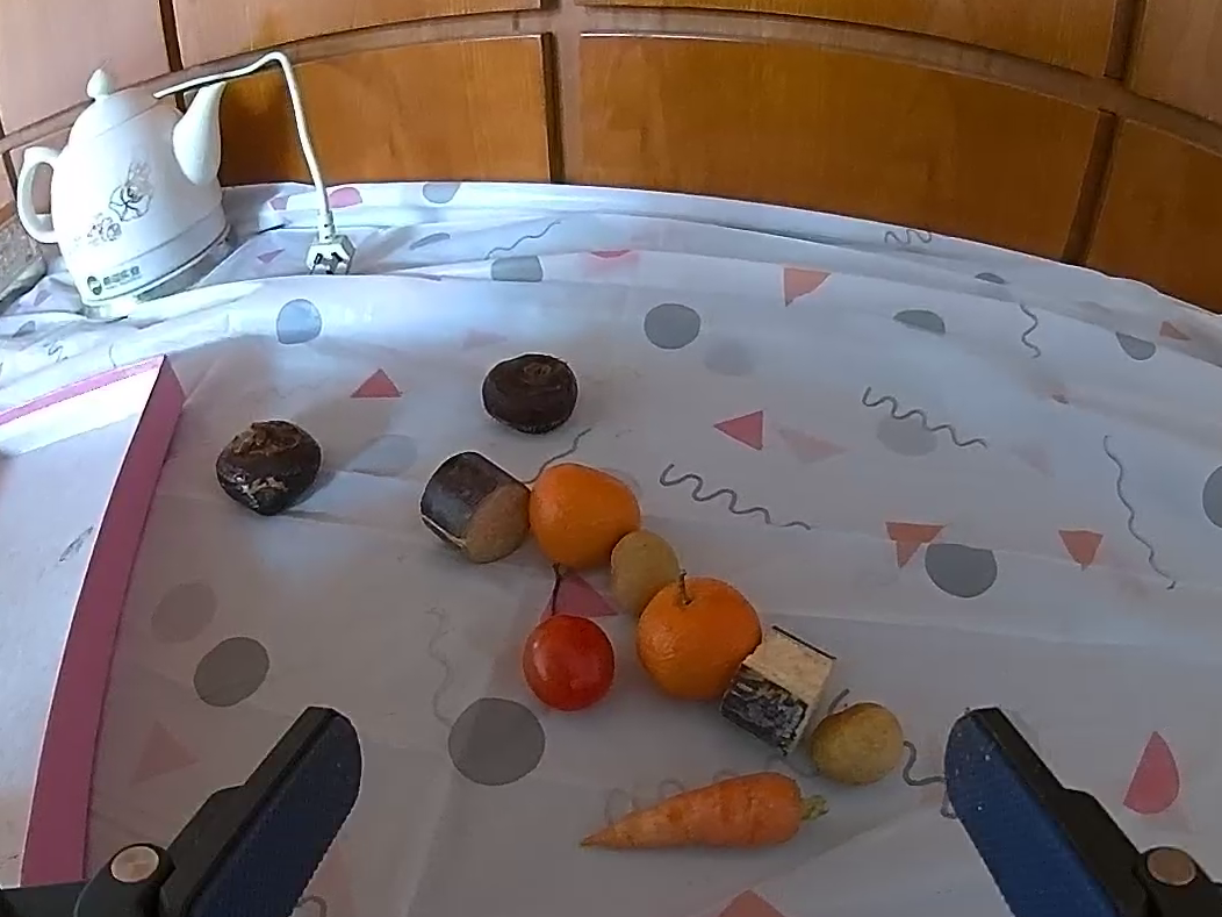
Q1. Is the smooth orange @ 696,630 wider than 2 cm in width? Answer in JSON.
A1. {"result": true}

Q2. Which side of the image would the red tomato @ 566,651 move toward on its way to the carrot, the left or the right? Answer in JSON.
A2. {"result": "right"}

Q3. Looking at the gripper camera image, is the red tomato @ 566,651 wider than 5 cm? Answer in JSON.
A3. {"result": false}

Q4. is the carrot down or up from the smooth orange @ 696,630 in the photo? one word answer
Answer in JSON.
A4. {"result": "down"}

Q5. From the red tomato @ 566,651, in which camera directions and by how much does the smooth orange @ 696,630 lie? Left/right, up/down, forward/back please. I need it in centimeters. Count right and up and forward as positive. Answer in JSON.
A5. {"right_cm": 3.9, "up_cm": 0.7, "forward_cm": -0.4}

